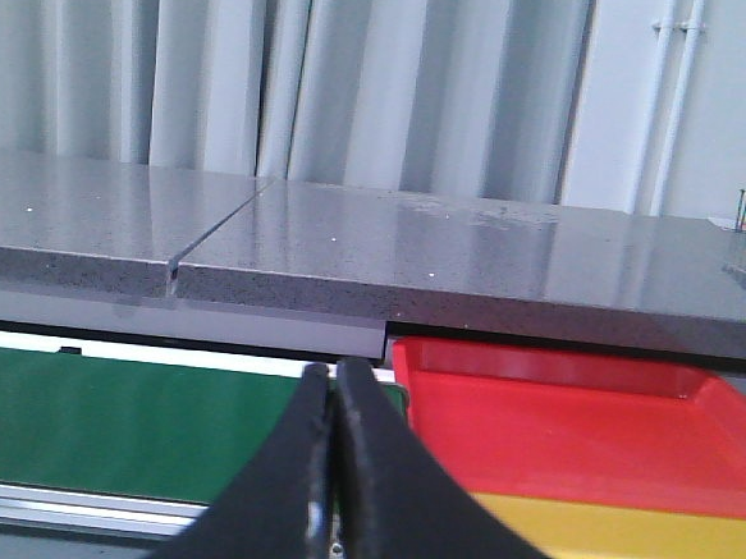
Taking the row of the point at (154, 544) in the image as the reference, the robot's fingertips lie above it.
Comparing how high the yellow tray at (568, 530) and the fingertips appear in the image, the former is lower.
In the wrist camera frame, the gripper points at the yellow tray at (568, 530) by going down.
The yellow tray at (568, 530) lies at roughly 417 millimetres from the camera.
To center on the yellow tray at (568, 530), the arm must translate right.
